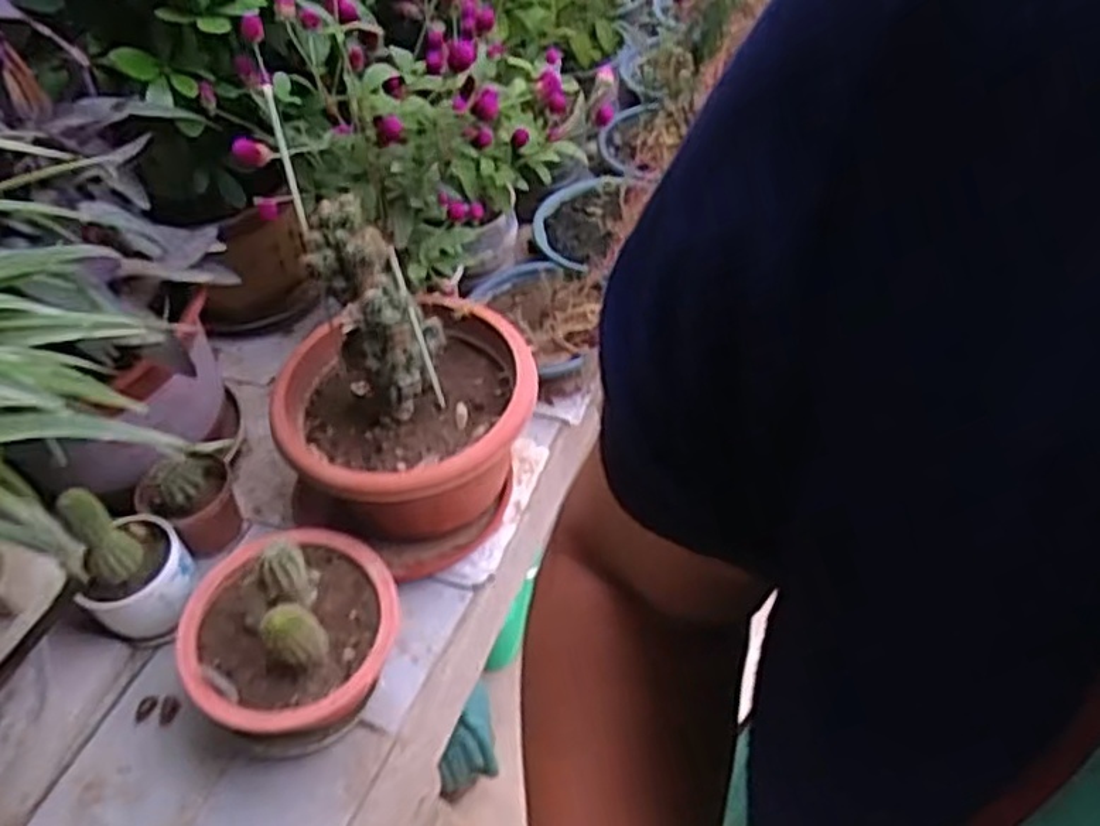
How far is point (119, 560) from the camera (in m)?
0.92
